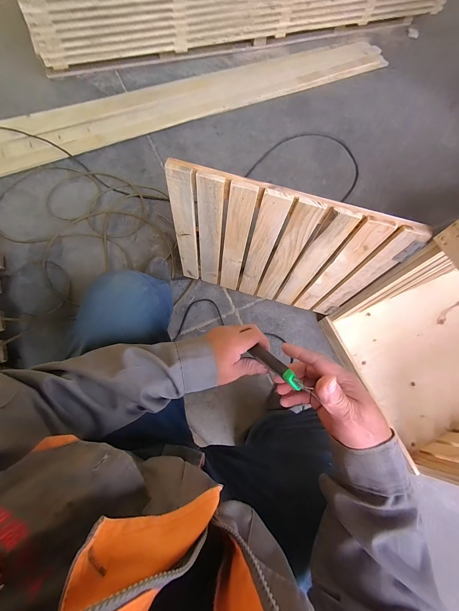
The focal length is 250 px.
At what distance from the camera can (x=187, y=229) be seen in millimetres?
692

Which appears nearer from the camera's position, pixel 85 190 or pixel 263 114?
pixel 85 190

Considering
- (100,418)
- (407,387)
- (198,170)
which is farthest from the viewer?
(407,387)

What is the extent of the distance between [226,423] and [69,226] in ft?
3.368

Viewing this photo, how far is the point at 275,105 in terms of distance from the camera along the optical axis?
1411mm

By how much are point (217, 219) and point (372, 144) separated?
1310 mm

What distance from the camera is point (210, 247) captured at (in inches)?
29.02

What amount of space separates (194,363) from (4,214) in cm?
130.0

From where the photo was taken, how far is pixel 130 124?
51.96 inches

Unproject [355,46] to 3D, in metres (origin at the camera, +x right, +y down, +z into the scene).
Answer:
(0.858, -1.771, 1.707)

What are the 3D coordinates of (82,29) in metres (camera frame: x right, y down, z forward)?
(-0.762, -1.430, 1.293)

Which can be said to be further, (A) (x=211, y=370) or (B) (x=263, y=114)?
(B) (x=263, y=114)

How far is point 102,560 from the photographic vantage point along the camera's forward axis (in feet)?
0.472

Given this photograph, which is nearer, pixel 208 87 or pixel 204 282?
pixel 204 282

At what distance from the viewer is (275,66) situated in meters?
1.586

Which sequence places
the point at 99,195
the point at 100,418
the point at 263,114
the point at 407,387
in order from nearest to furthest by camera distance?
the point at 100,418, the point at 407,387, the point at 99,195, the point at 263,114

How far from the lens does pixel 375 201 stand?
1.228 metres

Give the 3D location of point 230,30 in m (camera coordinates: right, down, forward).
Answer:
(0.006, -1.635, 1.481)

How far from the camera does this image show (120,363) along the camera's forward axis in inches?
13.18

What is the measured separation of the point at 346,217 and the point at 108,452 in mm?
546

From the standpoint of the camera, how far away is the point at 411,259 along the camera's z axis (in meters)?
0.557

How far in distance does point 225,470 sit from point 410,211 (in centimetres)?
136.2

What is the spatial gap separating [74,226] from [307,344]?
1094 millimetres
